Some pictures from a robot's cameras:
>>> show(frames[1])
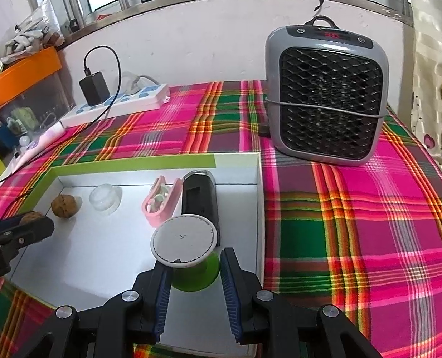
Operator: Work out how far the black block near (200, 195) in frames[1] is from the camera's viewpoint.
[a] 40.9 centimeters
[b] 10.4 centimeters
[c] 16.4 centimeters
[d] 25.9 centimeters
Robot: [c]
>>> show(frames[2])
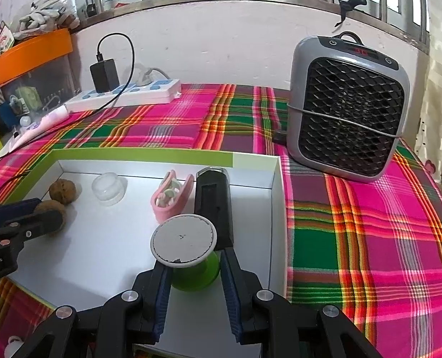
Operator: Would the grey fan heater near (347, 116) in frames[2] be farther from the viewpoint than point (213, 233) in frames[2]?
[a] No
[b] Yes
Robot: [b]
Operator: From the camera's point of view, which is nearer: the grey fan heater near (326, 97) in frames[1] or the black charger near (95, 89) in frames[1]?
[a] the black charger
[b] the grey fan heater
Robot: [b]
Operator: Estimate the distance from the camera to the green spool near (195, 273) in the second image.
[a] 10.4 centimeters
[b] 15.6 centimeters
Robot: [a]
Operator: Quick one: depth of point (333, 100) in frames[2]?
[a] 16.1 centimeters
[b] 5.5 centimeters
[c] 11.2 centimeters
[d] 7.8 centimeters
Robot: [a]
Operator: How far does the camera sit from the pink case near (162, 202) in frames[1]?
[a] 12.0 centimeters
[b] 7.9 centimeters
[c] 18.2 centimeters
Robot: [c]
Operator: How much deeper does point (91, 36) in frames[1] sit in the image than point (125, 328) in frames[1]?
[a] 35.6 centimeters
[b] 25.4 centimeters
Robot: [a]
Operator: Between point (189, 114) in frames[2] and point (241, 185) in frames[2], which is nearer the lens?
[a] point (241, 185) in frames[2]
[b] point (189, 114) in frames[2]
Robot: [a]
